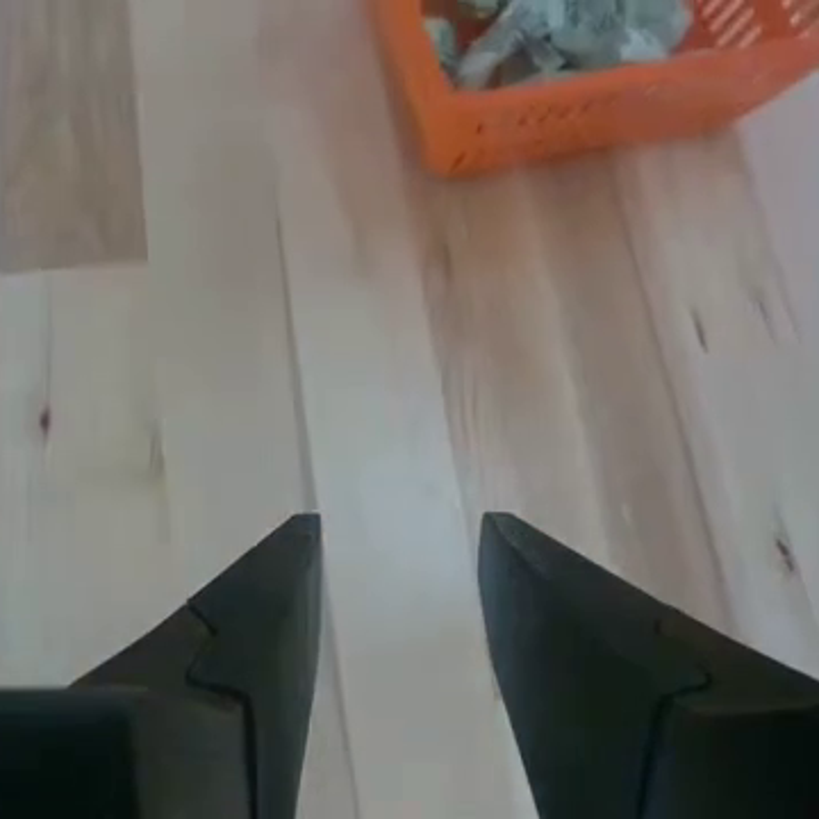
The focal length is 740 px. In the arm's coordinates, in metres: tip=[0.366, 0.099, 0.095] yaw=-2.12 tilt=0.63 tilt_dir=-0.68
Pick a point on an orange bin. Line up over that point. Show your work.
Orange bin: pixel (626, 98)
Where the gripper would land: (336, 578)
Error right in the image ≈ 0.085 m
Error up in the image ≈ 0.142 m
Image right, in the arm's axes = (cos(yaw), sin(yaw)) = (cos(-2.12), sin(-2.12)) = (-0.522, -0.853)
Image up, in the arm's axes = (-sin(yaw), cos(yaw)) = (0.853, -0.522)
Move = error right · image right + error up · image up = 0.085 · (-0.522, -0.853) + 0.142 · (0.853, -0.522) = (0.077, -0.147) m
New position = tip + move = (0.366, 0.099) + (0.077, -0.147) = (0.443, -0.048) m
Length of the move = √(0.077² + (-0.147)²) = 0.166 m
Lined up to begin with (within 0.02 m)? 0.166 ≥ 0.02, so no
